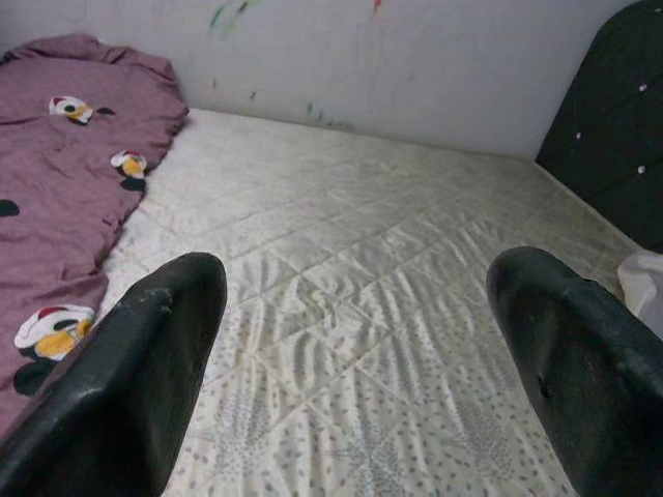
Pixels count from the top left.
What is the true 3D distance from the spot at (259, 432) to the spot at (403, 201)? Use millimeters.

703 mm.

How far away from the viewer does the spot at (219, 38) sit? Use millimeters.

1212 mm.

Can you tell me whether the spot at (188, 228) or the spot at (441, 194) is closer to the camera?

The spot at (188, 228).

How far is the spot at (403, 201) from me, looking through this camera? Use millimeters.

1045 mm.

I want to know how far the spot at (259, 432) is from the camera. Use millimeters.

479 mm.

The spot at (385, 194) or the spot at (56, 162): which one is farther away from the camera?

The spot at (385, 194).

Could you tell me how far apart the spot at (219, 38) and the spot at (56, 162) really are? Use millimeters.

624 mm.

